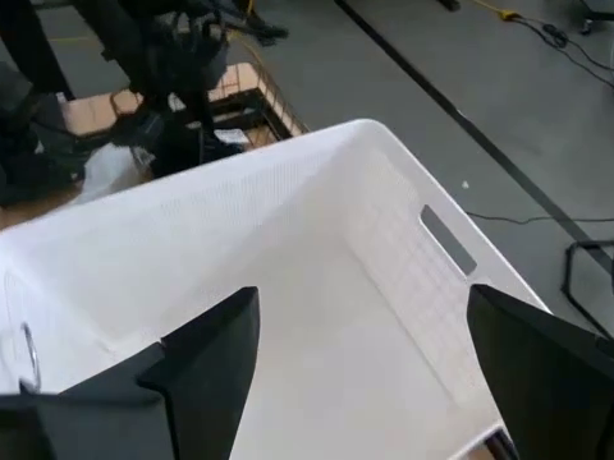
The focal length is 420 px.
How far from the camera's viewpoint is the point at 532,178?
1879 millimetres

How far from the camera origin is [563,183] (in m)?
1.869

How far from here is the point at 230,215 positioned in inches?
17.25

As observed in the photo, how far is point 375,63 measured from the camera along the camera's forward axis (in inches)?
92.84

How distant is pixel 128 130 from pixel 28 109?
0.693 ft

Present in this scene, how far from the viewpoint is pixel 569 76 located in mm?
2407

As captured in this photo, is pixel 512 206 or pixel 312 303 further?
pixel 512 206

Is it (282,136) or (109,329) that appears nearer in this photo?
(109,329)

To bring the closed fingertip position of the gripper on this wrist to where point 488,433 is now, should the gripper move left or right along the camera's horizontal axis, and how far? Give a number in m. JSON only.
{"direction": "right", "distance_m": 0.101}

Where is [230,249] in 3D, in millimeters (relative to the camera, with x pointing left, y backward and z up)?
(86, -478, -23)

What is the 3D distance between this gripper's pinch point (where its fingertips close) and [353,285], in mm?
453

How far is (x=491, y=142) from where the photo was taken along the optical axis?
2.009m

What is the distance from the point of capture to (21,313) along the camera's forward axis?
0.329 meters

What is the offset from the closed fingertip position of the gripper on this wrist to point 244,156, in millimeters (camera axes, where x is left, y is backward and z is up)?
(75, -285, 88)

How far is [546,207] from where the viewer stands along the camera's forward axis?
5.806ft

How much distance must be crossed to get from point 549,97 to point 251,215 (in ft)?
7.979

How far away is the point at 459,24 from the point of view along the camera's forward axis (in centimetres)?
267.1

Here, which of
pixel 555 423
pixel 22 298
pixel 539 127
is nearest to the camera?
pixel 555 423

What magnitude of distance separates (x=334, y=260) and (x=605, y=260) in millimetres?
1580

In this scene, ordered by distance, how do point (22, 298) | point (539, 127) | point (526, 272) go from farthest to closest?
point (539, 127), point (526, 272), point (22, 298)

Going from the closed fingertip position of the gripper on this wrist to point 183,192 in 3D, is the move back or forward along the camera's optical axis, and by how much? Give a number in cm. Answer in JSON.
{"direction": "forward", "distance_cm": 27.8}

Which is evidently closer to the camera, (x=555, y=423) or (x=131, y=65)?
(x=555, y=423)

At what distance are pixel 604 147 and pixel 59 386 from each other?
2496 mm

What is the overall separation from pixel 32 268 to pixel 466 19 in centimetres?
305.5

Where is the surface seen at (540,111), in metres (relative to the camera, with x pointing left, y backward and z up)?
(-1.282, -2.182, 0.649)

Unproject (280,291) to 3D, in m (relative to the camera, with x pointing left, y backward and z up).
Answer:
(0.033, -0.545, -0.081)

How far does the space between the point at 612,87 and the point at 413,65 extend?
122.3 centimetres
